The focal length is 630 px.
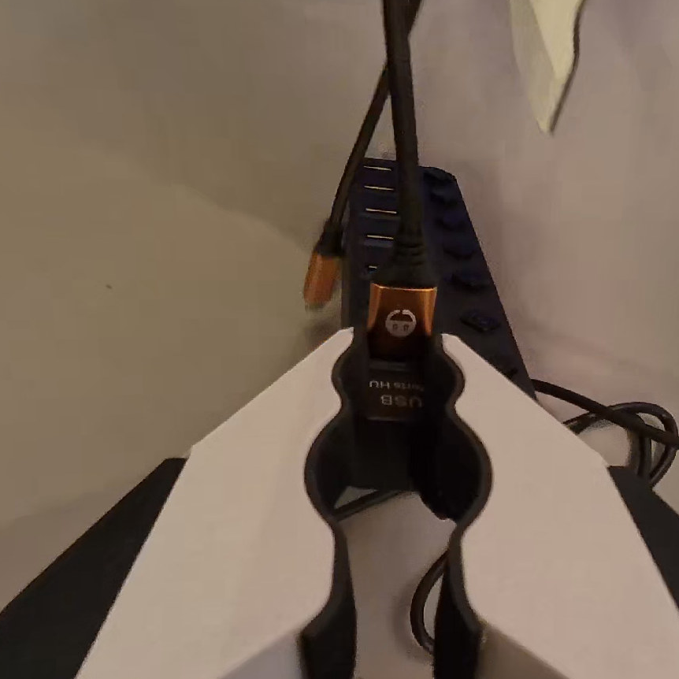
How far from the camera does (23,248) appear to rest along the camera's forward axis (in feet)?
0.907

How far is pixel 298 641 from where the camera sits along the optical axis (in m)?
0.066

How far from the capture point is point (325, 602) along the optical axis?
0.231 feet

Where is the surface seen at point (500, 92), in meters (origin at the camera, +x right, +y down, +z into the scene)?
(0.083, -0.121, 0.326)

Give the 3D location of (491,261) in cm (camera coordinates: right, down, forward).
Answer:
(6.9, -3.2, 27.8)

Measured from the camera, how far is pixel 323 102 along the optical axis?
31.9 cm

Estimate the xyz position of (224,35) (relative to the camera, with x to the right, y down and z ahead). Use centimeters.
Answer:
(-5.4, -14.8, 33.8)

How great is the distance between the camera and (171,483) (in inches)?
3.58

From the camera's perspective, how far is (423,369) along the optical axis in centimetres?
14.0

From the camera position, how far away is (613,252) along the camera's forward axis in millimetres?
281

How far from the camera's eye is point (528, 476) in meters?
0.088

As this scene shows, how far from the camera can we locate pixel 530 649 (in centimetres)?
6.3
